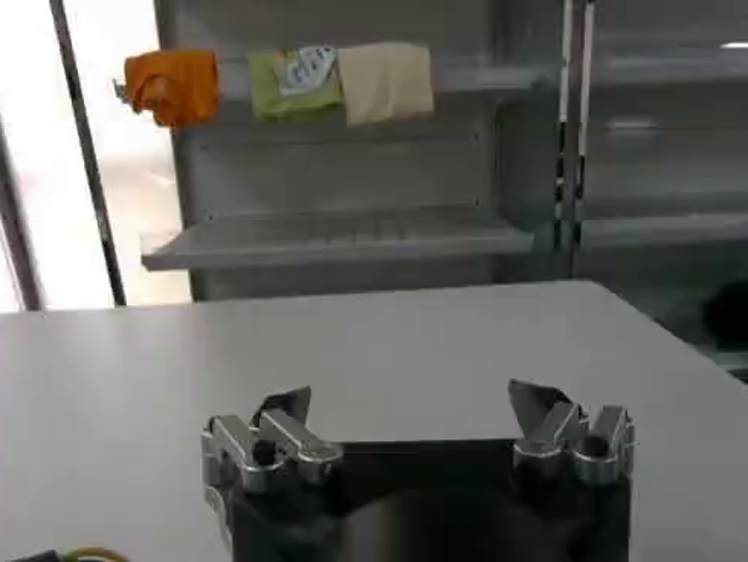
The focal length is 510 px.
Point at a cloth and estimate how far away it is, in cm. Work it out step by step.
Position in the image: (386, 83)
Edge pixels: (342, 86), (429, 77)
Span in the image = √((429 − 342)² + (86 − 77)²) = 87 px
True span ≈ 18.3 cm
Distance = focal length × true span ÷ span in the image = 510 × 18.3 ÷ 87 = 107.3 cm
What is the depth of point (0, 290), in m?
1.801
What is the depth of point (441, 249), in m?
1.170
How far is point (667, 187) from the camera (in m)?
1.540
